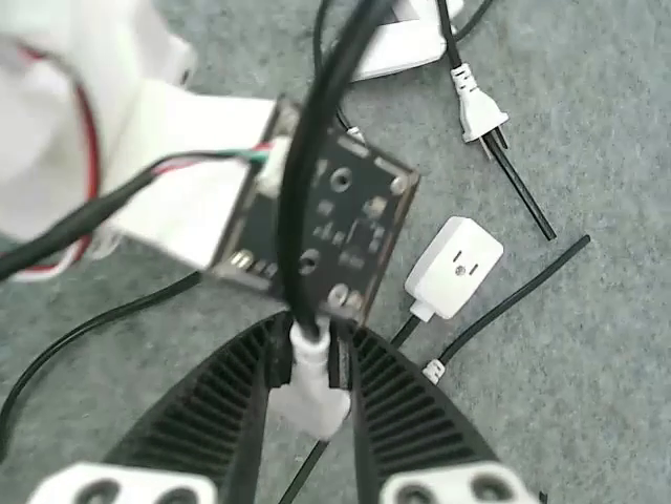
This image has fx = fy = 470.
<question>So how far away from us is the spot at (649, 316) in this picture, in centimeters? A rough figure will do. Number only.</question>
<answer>32</answer>
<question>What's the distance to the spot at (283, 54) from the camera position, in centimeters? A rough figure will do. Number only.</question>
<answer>25</answer>
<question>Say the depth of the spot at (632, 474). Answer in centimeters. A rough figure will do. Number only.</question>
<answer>32</answer>
